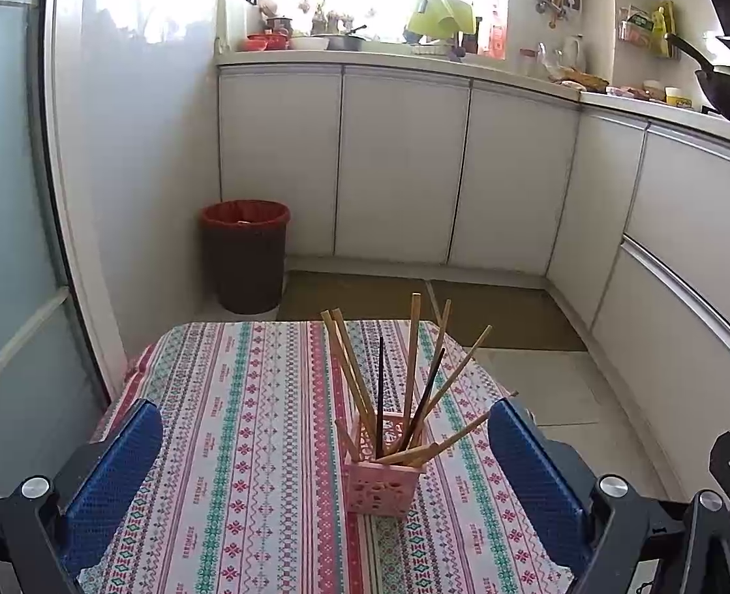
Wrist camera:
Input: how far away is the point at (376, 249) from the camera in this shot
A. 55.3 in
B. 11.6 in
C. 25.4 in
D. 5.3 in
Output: A. 55.3 in
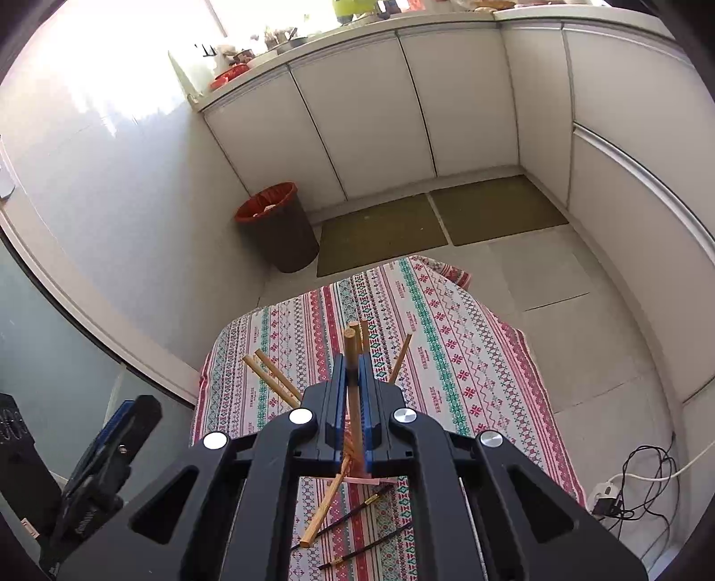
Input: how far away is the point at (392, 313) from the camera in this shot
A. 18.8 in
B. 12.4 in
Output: A. 18.8 in
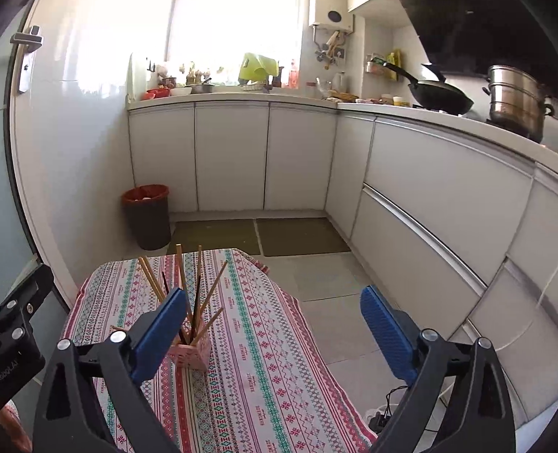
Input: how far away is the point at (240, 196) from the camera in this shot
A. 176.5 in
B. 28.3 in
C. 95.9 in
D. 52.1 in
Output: D. 52.1 in
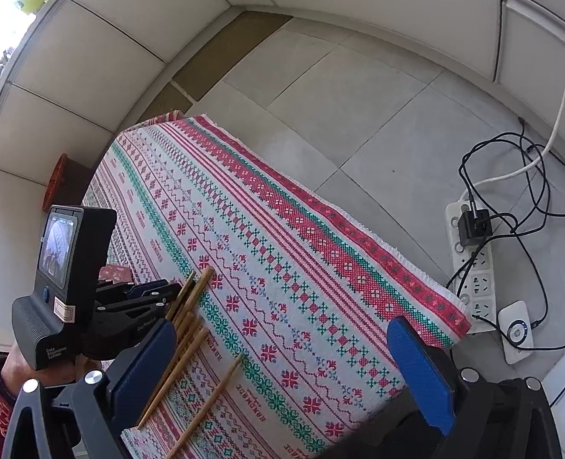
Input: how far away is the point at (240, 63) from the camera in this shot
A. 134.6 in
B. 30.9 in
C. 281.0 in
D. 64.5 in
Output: B. 30.9 in
